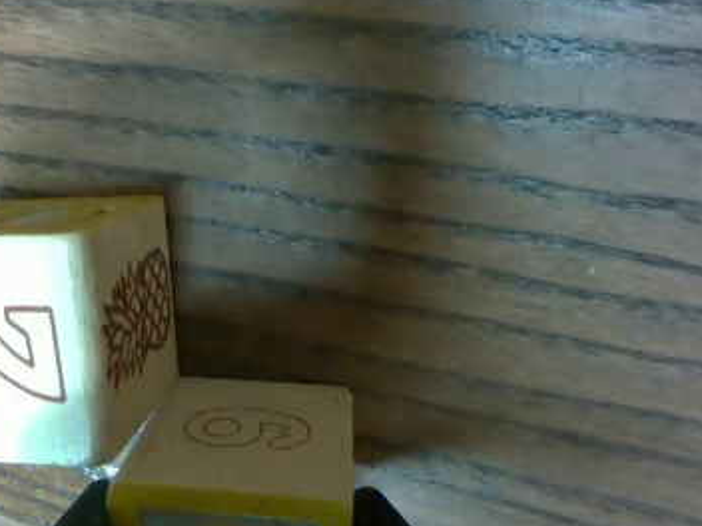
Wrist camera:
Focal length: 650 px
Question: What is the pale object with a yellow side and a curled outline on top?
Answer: a wooden toy block

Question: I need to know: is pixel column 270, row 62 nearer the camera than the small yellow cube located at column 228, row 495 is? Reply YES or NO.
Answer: NO

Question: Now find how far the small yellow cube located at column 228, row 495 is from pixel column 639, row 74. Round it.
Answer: Around 3 in, point to point.

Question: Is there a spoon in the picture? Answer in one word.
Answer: no

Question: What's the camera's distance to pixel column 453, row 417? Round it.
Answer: Estimated at 4 in.

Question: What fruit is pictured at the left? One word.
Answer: pineapple

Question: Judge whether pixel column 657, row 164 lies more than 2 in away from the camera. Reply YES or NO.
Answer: YES

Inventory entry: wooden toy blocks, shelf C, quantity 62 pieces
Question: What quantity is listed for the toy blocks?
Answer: 62 pieces

